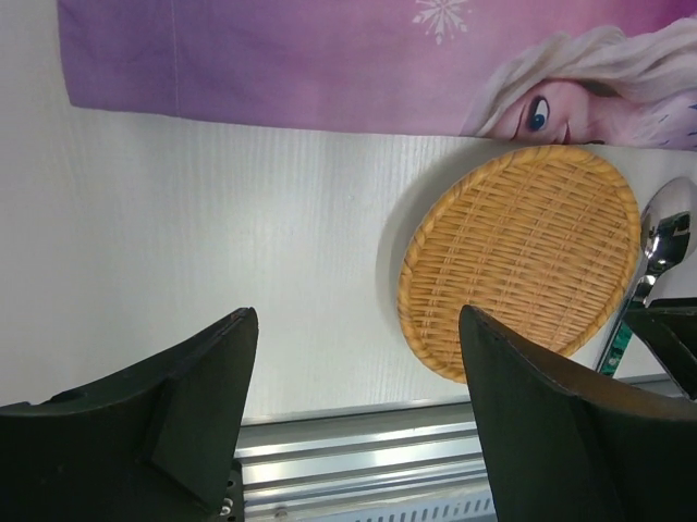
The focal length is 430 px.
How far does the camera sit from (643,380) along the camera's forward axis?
1.301 feet

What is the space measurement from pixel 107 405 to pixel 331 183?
0.199 meters

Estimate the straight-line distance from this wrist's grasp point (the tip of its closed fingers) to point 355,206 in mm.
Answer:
123

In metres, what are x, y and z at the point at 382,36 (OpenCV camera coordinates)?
(0.015, -0.118, 0.221)

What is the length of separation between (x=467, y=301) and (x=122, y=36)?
253 millimetres

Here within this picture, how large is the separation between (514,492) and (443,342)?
20.8cm

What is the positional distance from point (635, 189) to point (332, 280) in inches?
8.87

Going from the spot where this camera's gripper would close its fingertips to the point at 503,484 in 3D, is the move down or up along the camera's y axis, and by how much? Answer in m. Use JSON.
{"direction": "down", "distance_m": 0.035}

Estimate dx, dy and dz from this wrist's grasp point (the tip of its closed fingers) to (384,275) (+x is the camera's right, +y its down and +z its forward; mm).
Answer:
(20, -10, 137)

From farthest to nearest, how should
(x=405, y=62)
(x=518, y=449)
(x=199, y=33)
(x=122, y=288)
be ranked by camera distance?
1. (x=122, y=288)
2. (x=405, y=62)
3. (x=199, y=33)
4. (x=518, y=449)

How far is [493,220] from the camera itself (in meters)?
0.275

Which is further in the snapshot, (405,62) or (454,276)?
(454,276)

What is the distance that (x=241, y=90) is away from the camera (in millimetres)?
217

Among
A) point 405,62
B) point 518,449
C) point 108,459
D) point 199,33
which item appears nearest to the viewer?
point 108,459

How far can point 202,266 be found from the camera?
0.256 metres

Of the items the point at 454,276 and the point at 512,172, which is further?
the point at 454,276

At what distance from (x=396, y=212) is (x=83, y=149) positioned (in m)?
0.176

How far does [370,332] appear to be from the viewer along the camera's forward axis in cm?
30.4

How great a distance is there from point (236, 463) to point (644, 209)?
1.181 ft

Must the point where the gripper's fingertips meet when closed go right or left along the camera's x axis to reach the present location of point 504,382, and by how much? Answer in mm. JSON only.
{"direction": "right", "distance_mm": 35}

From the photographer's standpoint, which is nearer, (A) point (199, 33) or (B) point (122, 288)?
(A) point (199, 33)

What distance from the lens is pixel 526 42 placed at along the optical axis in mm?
238

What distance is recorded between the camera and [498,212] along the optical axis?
0.894ft

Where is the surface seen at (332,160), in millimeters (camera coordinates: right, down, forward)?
(-12, -58, 245)

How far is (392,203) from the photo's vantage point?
0.265m

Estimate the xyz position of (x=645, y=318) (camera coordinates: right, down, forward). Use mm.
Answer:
(224, 43, 323)

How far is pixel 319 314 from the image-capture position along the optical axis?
0.946 feet
